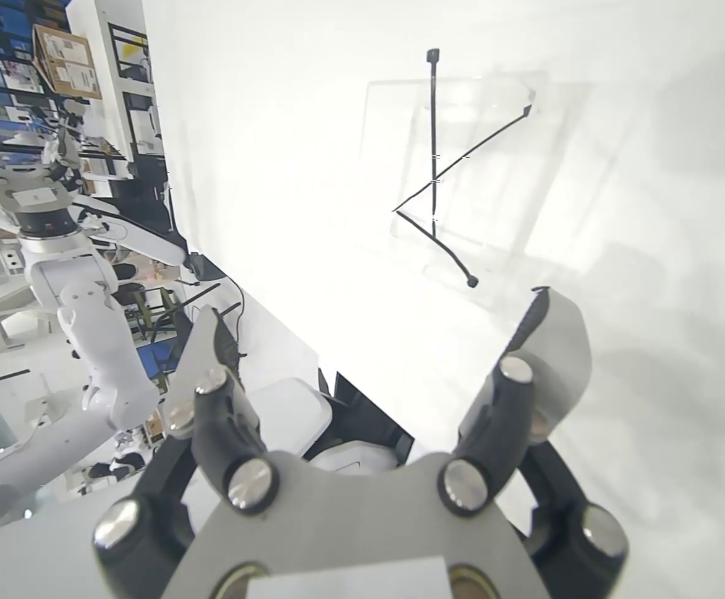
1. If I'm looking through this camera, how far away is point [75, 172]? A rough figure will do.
Close to 0.42 m.
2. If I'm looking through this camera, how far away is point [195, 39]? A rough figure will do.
Close to 0.37 m.
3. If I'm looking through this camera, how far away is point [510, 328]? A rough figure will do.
Close to 0.17 m.
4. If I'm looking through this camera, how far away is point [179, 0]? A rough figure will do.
Close to 0.37 m.
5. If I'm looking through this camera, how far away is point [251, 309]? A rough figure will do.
Close to 2.32 m.
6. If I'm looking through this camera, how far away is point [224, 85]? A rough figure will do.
Close to 0.34 m.
